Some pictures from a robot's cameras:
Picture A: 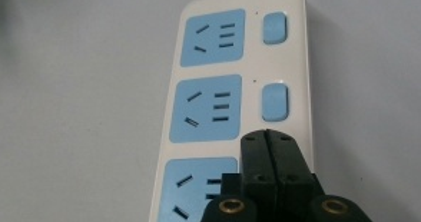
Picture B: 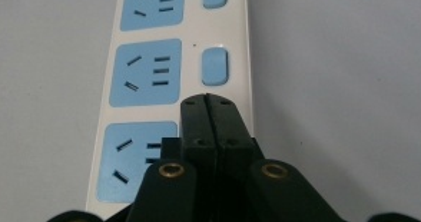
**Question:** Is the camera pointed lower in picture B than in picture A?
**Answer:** yes

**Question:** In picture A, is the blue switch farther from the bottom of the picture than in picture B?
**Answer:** no

